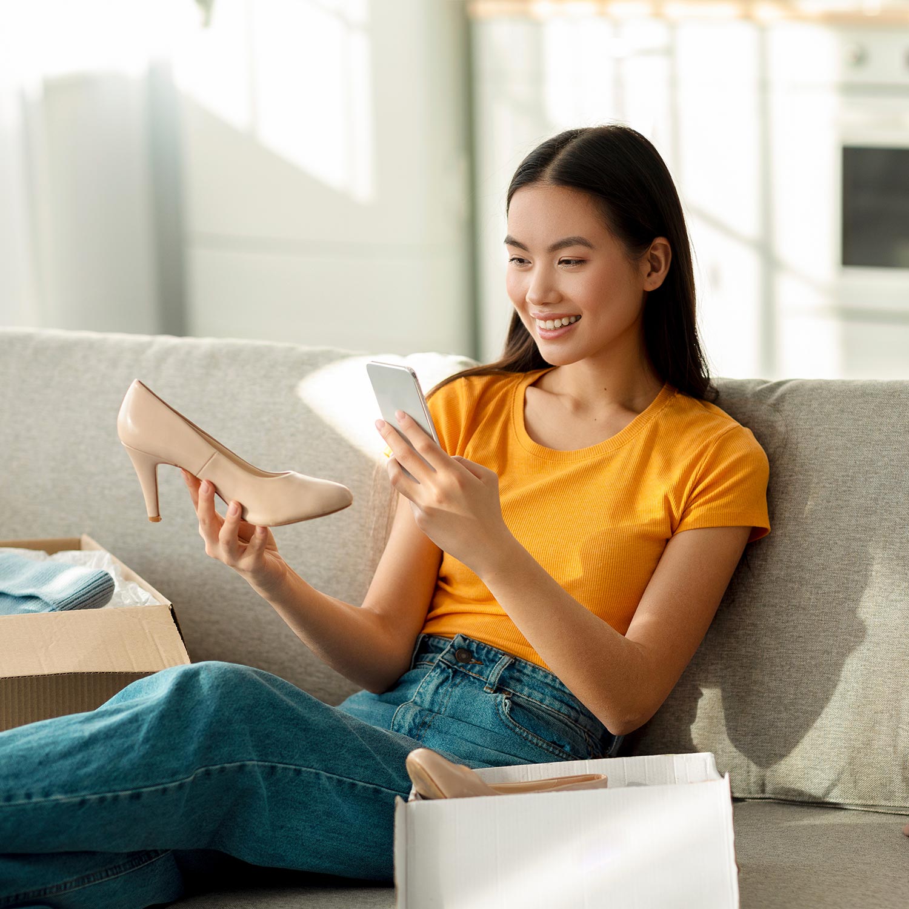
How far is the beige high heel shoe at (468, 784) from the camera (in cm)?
259.9
